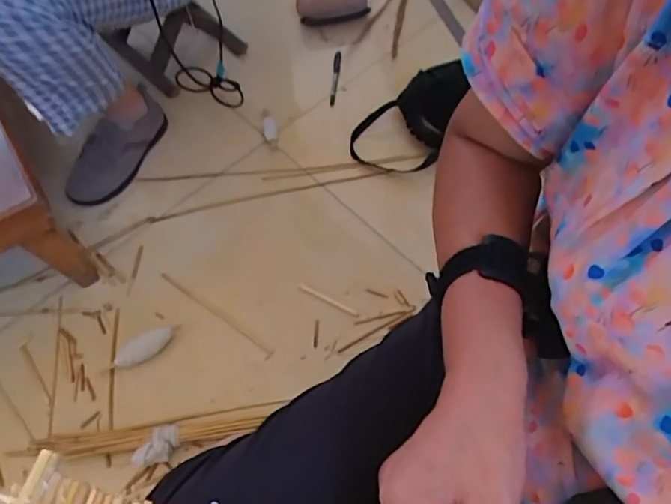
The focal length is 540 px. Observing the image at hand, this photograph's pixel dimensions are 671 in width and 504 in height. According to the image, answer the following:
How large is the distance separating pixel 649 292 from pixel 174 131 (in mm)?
927

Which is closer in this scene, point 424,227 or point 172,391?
point 172,391

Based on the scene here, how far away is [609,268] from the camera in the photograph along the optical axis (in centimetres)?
26.9

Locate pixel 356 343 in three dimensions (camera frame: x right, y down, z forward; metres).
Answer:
(0.032, 0.140, 0.835)

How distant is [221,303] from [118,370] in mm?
180

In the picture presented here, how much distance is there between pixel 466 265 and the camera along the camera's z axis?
346mm

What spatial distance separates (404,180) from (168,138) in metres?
0.450

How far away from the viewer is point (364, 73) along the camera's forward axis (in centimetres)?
114.8

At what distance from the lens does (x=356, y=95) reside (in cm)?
114.0

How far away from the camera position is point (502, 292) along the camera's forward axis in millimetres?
323

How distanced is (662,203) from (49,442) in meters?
0.813

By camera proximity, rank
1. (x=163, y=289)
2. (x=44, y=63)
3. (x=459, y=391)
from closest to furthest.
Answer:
(x=459, y=391), (x=44, y=63), (x=163, y=289)

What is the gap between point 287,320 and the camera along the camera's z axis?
856mm

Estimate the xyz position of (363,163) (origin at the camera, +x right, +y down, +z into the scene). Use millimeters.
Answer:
(52, -163, 998)

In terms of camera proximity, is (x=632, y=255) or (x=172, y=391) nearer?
(x=632, y=255)

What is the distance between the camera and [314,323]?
0.854m

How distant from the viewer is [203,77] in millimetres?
1014

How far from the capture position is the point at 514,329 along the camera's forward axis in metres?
0.308

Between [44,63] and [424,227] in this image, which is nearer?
[44,63]

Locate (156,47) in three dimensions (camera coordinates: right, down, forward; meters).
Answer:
(-0.395, -0.451, 1.201)

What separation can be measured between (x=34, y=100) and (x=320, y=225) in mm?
469

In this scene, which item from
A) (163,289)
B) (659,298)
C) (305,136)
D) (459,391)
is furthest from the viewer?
(305,136)

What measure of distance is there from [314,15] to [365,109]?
23.7 centimetres
